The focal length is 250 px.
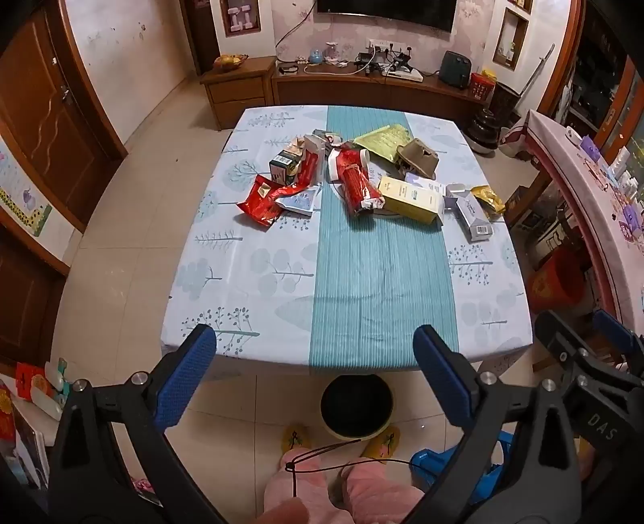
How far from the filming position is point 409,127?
0.629 m

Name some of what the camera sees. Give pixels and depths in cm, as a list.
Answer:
- table (282,282): 38.8 cm
- yellow box (411,200): 43.0 cm
- gold wrapper (489,198): 46.2 cm
- dark round bin (356,405): 80.3 cm
- crumpled red pack (358,188): 43.0 cm
- white box (473,216): 45.3 cm

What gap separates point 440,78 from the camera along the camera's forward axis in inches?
67.33

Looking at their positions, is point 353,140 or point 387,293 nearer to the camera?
point 387,293

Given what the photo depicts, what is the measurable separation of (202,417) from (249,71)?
7.049 ft

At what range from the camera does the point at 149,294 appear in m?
1.168

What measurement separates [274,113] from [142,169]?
182.8 cm

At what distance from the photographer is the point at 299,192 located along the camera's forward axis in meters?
0.478

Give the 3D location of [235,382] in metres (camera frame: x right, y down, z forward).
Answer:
(-0.356, 0.557, 0.966)

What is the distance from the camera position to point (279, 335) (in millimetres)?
346

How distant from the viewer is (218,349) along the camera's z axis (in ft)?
1.101

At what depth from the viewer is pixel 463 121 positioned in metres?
1.780

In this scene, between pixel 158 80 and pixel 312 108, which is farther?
pixel 158 80

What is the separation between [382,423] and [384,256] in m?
0.658

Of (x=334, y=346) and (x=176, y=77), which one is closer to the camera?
(x=334, y=346)

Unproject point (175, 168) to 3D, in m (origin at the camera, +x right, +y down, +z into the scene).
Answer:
(-1.130, -0.709, 1.693)

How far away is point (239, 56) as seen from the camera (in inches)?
57.83

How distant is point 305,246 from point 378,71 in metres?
2.041
